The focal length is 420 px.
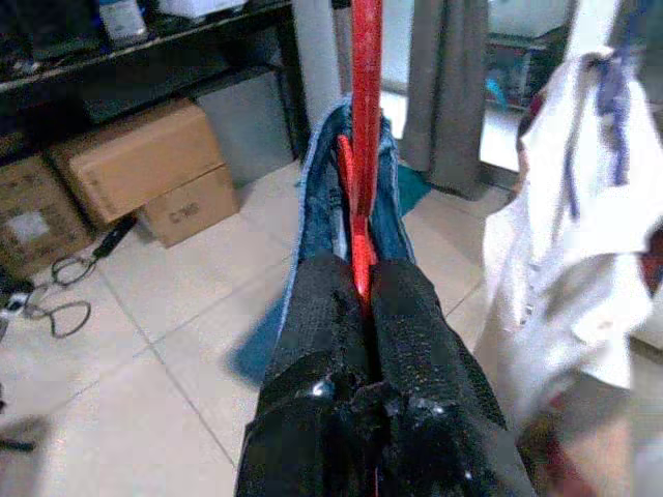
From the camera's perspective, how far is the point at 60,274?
1.432 meters

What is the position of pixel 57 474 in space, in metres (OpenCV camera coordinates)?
(-0.615, 0.515, 0.923)

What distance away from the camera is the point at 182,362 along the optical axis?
1.094 meters

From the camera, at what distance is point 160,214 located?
4.482ft

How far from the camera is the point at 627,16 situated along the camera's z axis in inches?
28.42

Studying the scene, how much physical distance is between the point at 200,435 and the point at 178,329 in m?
0.320

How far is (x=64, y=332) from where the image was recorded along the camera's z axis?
4.041 feet

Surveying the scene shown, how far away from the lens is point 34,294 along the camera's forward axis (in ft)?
4.524

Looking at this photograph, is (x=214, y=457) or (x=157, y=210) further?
(x=157, y=210)

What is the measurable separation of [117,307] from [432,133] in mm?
1104

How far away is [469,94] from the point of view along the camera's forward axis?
1137 millimetres

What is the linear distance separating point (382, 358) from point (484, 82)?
1.210 meters

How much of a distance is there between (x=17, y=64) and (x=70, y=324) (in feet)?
2.376

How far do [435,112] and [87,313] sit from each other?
122.3 cm

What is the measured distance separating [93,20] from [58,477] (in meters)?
1.130

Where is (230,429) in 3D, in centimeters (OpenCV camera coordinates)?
(-23.8, 42.7, 95.6)

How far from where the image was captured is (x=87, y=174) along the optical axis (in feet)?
3.952

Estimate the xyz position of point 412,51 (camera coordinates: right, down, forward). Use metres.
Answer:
(0.224, -0.546, 1.183)

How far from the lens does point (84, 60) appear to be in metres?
1.084
